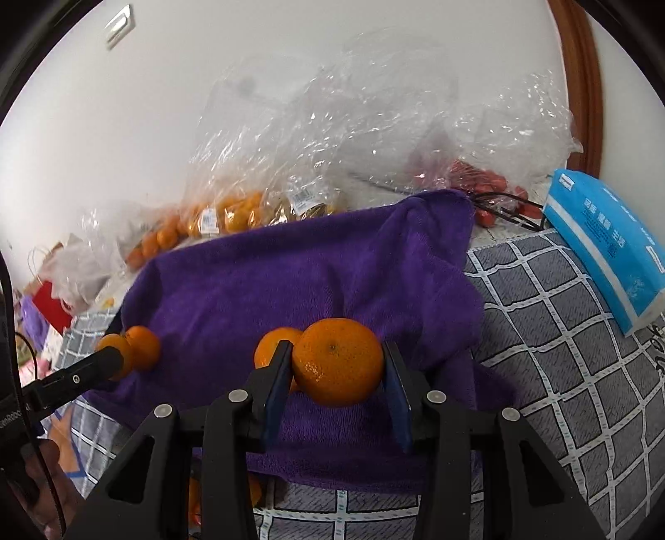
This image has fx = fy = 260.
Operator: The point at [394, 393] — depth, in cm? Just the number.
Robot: 8.6
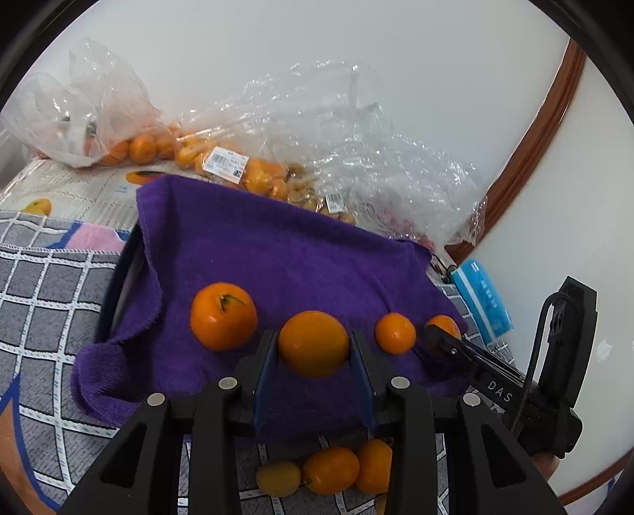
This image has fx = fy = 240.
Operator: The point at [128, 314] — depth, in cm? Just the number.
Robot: 11.1
